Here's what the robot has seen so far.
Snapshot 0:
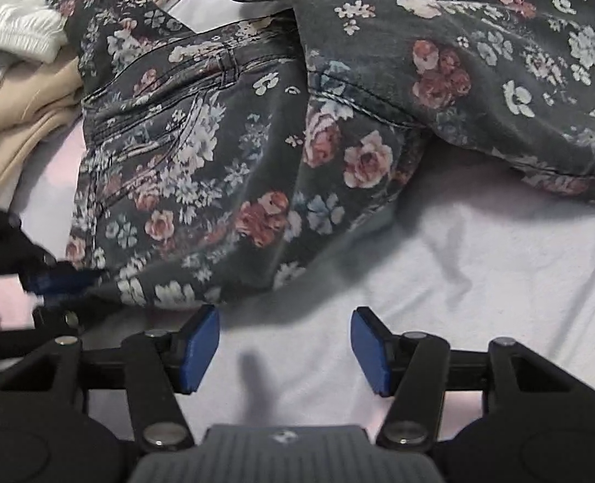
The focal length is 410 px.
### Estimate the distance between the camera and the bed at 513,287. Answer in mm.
155 mm

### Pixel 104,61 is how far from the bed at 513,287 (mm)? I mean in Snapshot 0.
302 mm

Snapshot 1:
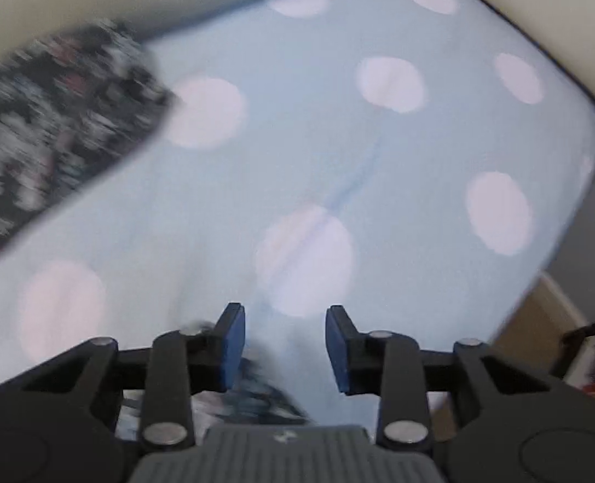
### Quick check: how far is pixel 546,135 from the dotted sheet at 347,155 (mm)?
233 mm

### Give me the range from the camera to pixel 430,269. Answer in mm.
284 mm

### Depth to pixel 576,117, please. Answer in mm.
389 mm

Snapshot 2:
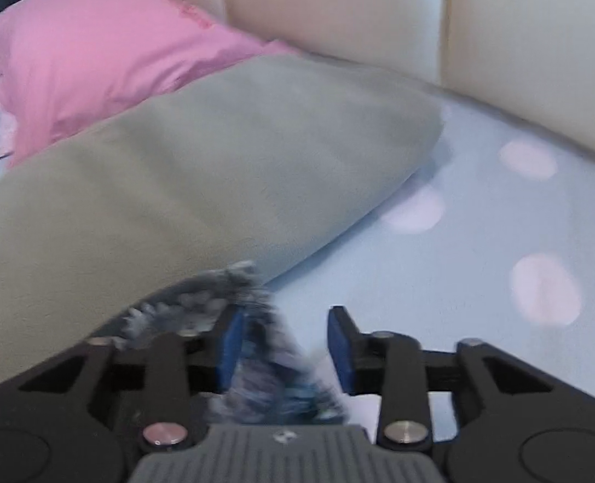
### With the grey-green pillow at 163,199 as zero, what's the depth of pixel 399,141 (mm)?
59 mm

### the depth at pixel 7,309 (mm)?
204 mm

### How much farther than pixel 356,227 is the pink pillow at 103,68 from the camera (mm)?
119 mm

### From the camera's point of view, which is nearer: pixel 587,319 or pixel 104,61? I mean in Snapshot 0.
pixel 587,319

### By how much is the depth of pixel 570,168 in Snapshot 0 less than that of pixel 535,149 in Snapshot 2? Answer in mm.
262 mm

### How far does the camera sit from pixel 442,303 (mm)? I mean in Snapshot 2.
273 mm

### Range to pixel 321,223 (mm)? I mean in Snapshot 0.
157 mm

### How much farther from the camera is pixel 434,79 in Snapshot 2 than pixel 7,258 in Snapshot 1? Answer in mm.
274 mm

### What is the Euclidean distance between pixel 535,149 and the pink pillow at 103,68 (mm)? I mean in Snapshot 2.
542 mm

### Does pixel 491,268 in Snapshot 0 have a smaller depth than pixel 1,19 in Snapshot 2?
yes

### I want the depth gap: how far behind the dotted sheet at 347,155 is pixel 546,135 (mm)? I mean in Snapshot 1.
53 mm

